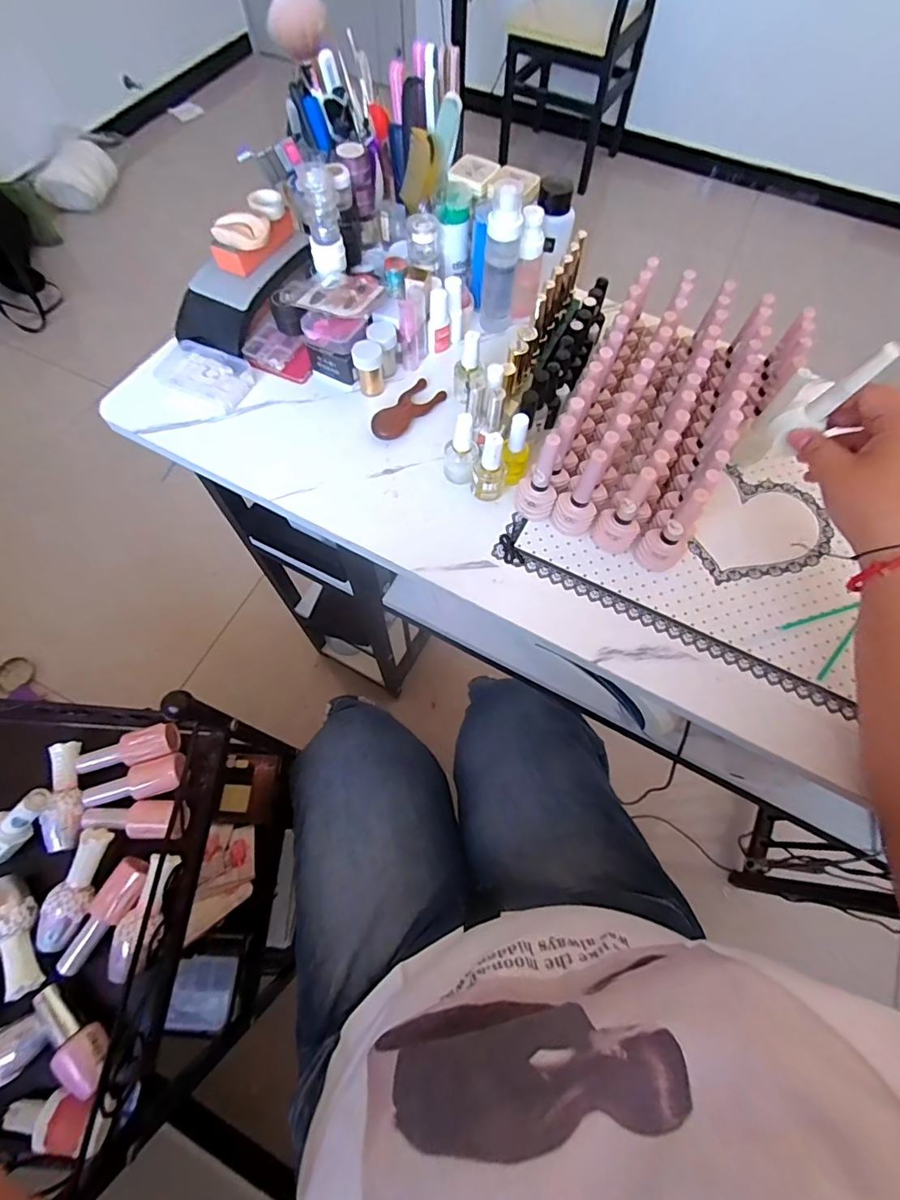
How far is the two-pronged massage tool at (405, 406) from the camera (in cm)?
52.9
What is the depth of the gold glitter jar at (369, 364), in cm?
52.2
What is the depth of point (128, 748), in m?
0.459
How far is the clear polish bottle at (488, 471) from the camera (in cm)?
46.2
